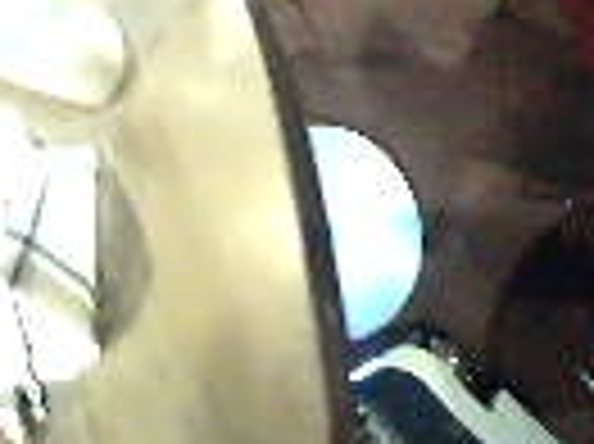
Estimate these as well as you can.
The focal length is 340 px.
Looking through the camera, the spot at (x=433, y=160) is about 86.7 cm away.
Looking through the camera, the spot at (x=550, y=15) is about 63.2 cm away.
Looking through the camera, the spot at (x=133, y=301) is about 16.3 cm away.
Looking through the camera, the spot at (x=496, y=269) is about 80.8 cm away.
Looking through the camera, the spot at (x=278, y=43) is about 12.7 cm away.
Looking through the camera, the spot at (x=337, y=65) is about 99.7 cm away.
